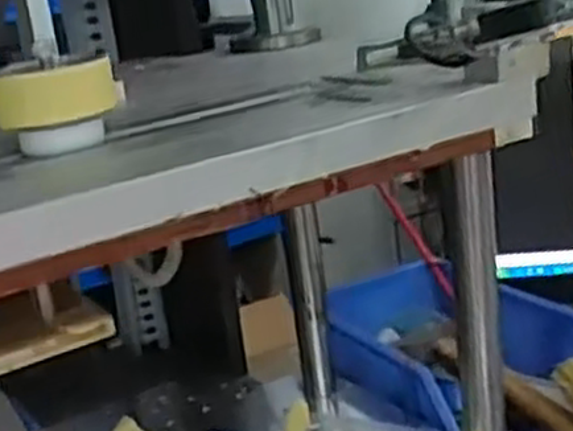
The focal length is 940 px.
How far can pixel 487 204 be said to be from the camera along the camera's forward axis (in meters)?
0.514

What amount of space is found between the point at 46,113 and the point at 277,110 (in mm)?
99

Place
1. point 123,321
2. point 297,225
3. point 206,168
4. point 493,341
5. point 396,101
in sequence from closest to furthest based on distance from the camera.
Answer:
point 206,168 < point 396,101 < point 493,341 < point 297,225 < point 123,321

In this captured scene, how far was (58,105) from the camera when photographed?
1.141 ft

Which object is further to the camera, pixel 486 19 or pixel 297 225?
pixel 297 225

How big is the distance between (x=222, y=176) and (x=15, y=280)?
80 millimetres

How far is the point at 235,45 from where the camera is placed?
0.643 metres

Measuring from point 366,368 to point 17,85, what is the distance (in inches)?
17.22

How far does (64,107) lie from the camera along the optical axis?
1.145 ft

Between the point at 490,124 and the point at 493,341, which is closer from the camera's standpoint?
the point at 490,124

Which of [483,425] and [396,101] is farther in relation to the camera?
[483,425]

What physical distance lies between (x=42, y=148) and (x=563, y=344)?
1.545 ft

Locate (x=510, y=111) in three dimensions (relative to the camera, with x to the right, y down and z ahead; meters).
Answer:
(0.090, -0.041, 0.385)

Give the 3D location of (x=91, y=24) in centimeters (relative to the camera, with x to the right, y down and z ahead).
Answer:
(-15.6, -15.2, 75.6)

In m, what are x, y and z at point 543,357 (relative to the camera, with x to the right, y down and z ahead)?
(0.197, 0.109, 0.725)

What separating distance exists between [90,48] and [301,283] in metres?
0.261

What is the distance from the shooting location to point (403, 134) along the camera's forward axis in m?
0.355

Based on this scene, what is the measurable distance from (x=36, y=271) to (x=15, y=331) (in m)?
0.081

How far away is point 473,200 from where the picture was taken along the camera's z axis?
1.676ft

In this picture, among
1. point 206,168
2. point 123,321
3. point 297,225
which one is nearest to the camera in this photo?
point 206,168

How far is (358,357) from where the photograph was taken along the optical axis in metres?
0.722

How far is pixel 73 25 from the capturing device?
29.84 inches

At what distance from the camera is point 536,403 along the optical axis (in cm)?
62.1
